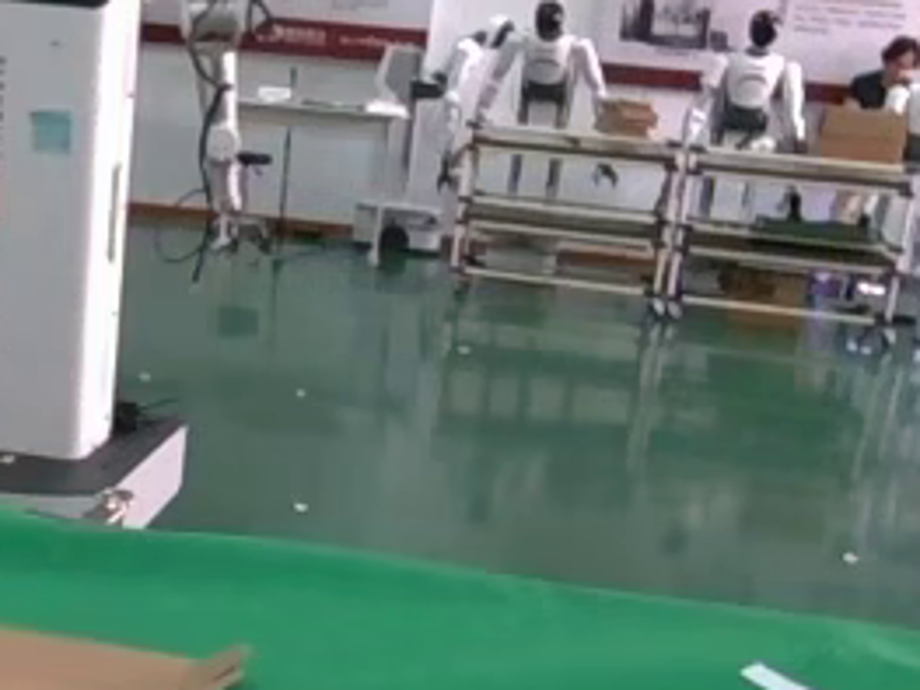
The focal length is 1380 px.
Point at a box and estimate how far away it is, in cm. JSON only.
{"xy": [872, 138], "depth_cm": 569.4}
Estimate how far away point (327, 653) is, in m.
0.670
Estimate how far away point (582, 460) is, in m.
3.903
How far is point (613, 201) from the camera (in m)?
6.028
